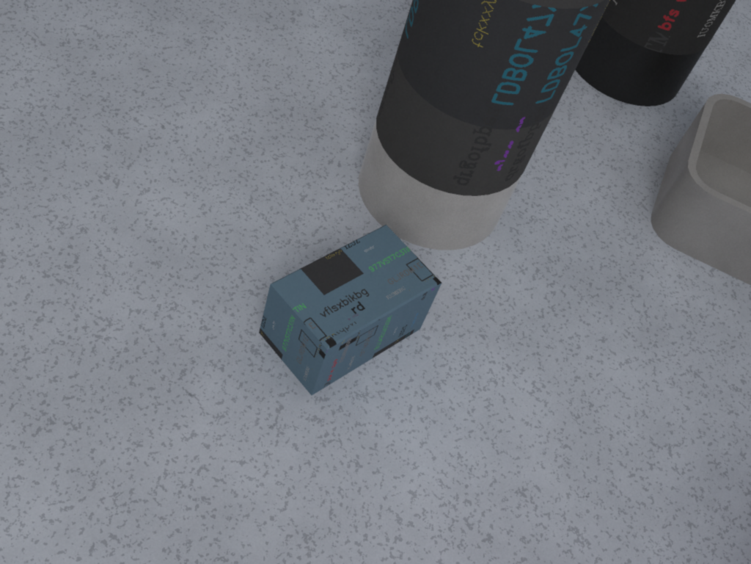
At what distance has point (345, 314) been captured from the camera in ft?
1.242

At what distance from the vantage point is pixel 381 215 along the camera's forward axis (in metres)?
0.460

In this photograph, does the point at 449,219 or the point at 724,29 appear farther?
the point at 724,29

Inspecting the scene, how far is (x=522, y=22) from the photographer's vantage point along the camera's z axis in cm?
35.6

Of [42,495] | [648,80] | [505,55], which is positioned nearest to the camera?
[42,495]

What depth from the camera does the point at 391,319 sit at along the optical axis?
392 mm

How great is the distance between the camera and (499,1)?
35.2cm

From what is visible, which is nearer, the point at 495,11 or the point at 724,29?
the point at 495,11

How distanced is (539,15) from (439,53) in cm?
4.6

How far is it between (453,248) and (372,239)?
6.9cm

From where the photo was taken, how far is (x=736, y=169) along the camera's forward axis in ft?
1.806

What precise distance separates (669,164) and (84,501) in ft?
1.196

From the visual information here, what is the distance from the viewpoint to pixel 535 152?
52.3 cm

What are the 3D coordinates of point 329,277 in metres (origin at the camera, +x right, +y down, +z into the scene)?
(-0.019, -0.002, 0.388)

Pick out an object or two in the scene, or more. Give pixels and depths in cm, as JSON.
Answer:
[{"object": "box", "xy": [347, 308], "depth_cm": 38.1}]

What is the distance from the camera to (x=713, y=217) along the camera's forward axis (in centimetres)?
47.8

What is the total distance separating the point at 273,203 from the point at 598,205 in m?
0.178

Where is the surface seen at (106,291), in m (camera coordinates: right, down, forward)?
(-0.115, 0.004, 0.404)
